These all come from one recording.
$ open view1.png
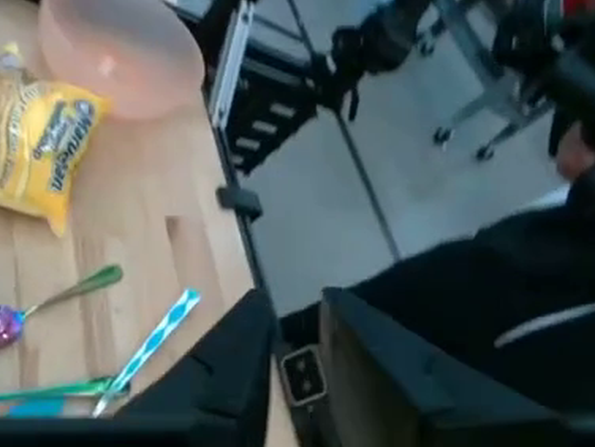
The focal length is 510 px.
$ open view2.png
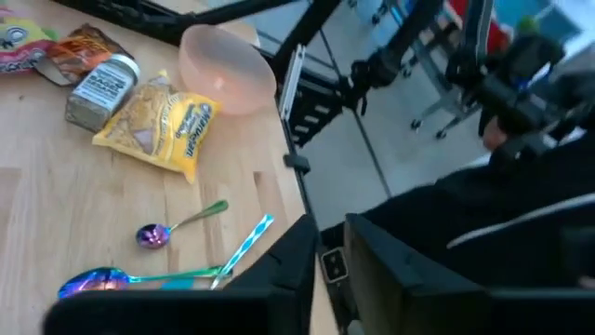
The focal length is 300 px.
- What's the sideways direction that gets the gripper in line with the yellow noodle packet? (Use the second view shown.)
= left
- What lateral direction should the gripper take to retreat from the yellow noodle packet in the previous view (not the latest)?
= right
